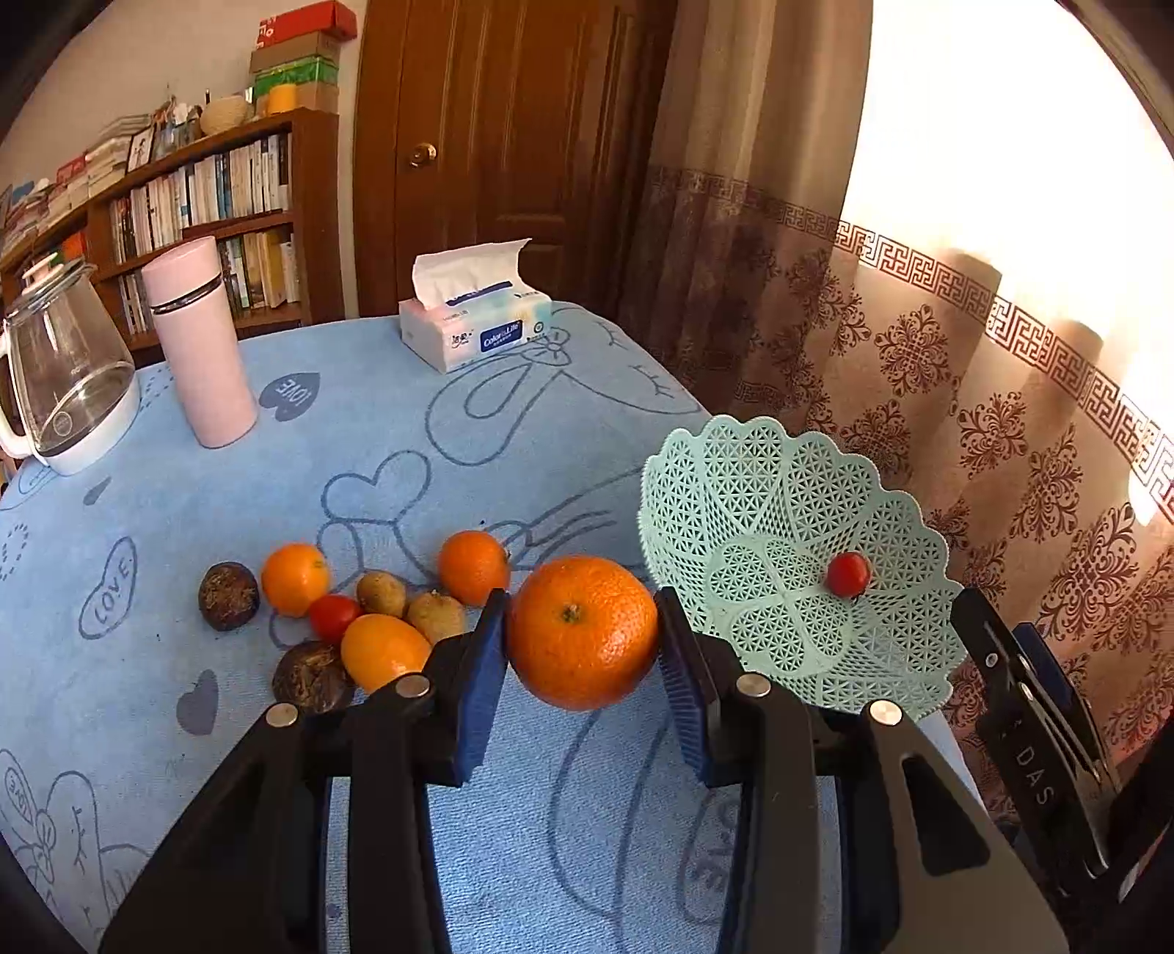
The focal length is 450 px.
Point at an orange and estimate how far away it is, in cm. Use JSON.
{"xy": [580, 634], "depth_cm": 9.4}
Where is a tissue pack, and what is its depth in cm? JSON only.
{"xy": [470, 310], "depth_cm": 37.4}
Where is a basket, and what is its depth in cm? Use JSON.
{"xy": [743, 518], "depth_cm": 28.7}
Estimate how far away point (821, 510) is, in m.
0.29
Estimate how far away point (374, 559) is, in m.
0.23
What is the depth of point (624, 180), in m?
1.04
